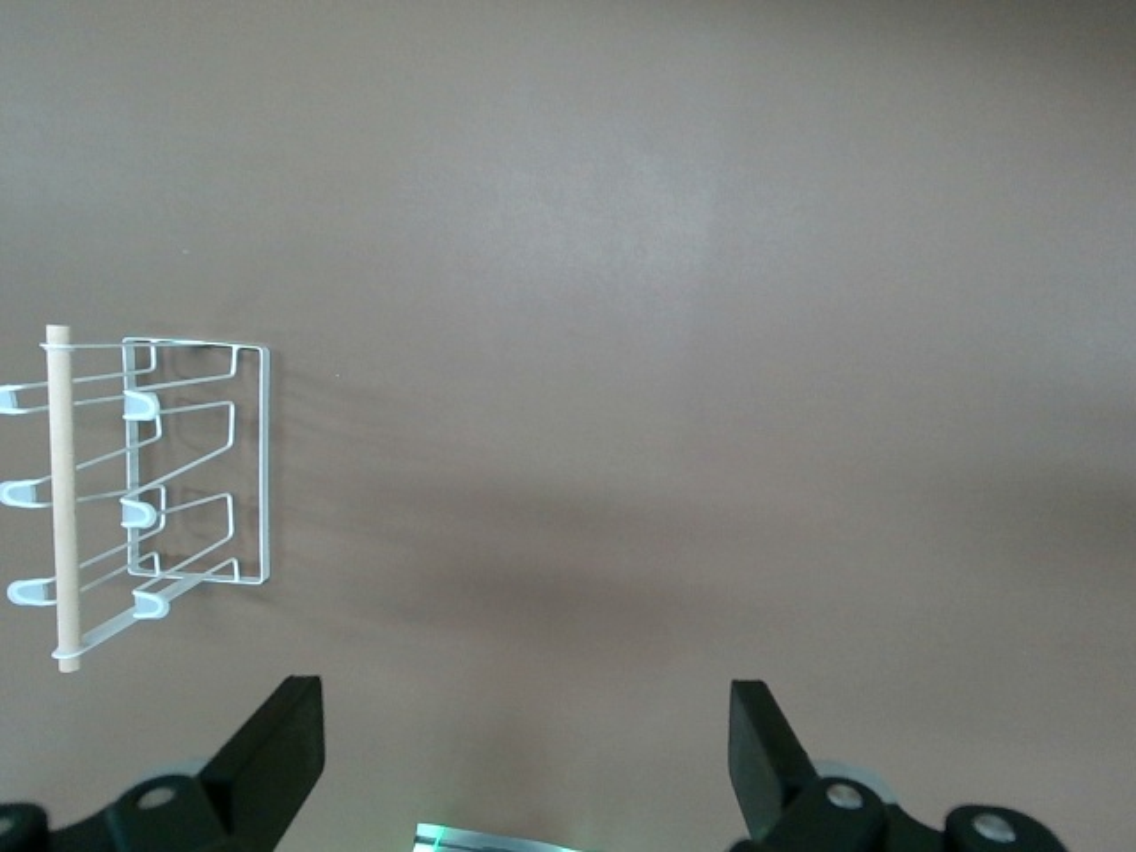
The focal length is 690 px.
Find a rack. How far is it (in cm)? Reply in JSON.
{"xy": [180, 389], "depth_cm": 63.1}
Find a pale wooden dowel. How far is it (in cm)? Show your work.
Location: (61, 407)
Opposite edges: (58, 325), (69, 671)
Span in pixels = √((69 − 58)² + (671 − 325)²) = 346 px
True span ≈ 25.3 cm
Distance = focal length × true span / span in pixels = 690 × 25.3 / 346 = 50.5 cm
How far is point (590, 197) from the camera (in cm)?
58.6
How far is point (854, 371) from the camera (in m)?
0.601
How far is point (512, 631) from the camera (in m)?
0.657
